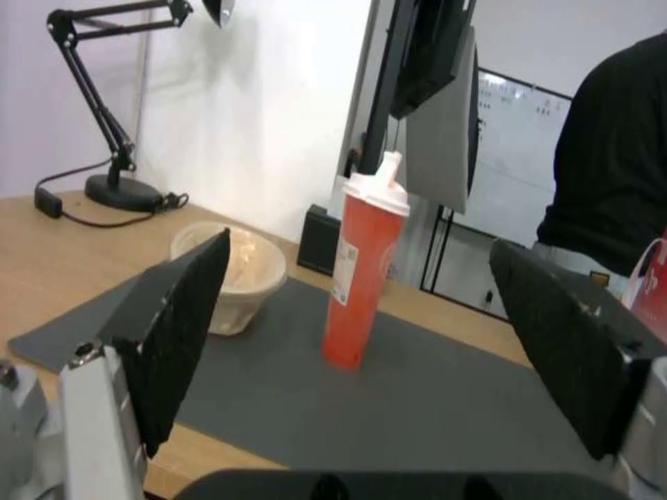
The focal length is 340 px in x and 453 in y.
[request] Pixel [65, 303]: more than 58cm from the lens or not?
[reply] no
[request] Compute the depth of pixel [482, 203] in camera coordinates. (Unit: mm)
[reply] approx. 3068mm
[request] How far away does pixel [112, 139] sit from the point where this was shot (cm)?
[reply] approx. 71.7cm
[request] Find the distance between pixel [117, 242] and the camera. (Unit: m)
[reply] approx. 0.561m
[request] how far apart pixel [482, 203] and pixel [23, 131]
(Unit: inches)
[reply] approx. 122.0in
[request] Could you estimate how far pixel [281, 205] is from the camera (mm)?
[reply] approx. 904mm
